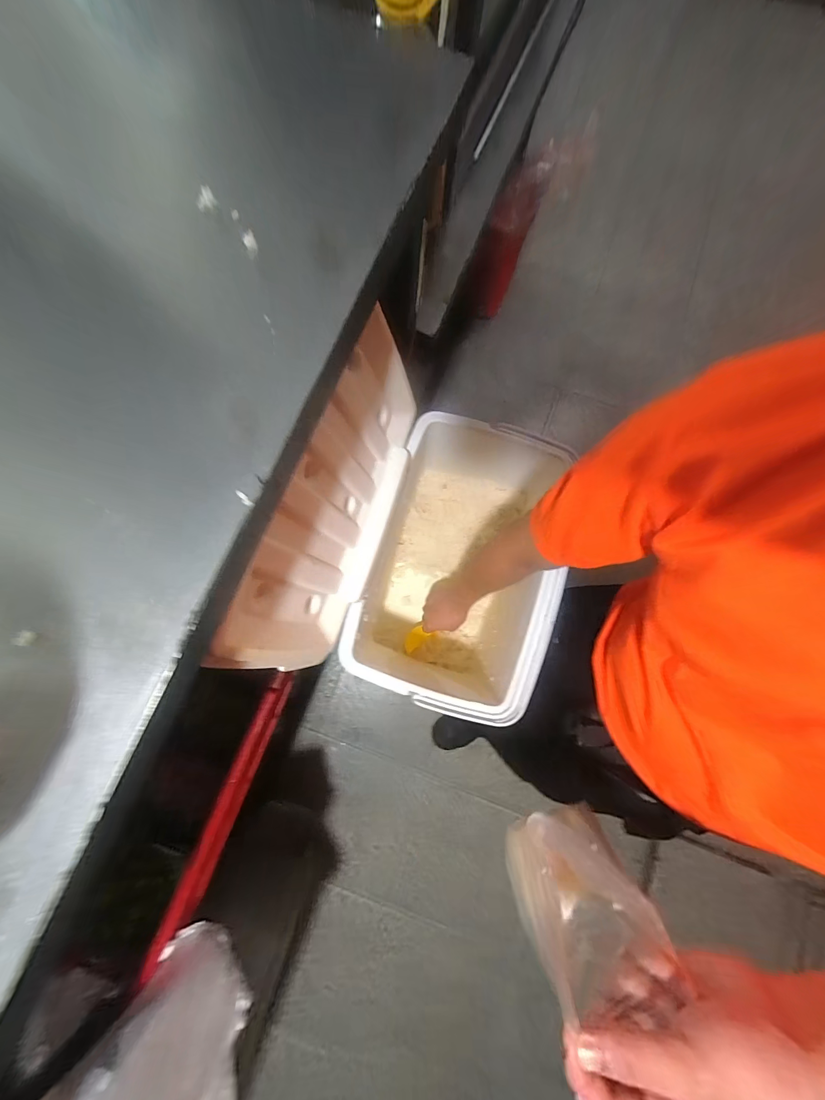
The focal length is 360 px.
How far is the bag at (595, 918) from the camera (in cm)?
30.3
